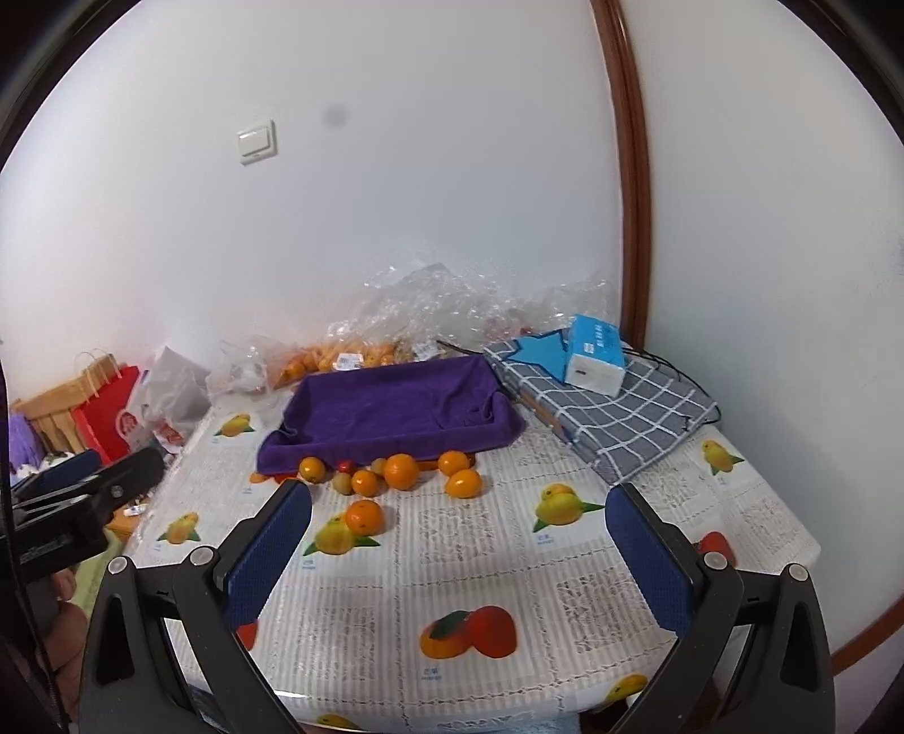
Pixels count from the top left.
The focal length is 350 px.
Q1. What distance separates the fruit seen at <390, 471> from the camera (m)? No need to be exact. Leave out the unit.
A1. 0.39

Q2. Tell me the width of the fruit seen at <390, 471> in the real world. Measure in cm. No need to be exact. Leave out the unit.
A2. 4

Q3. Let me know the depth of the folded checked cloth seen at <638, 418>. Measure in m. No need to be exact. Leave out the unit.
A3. 0.45

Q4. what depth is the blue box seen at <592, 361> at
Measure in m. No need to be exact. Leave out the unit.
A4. 0.48

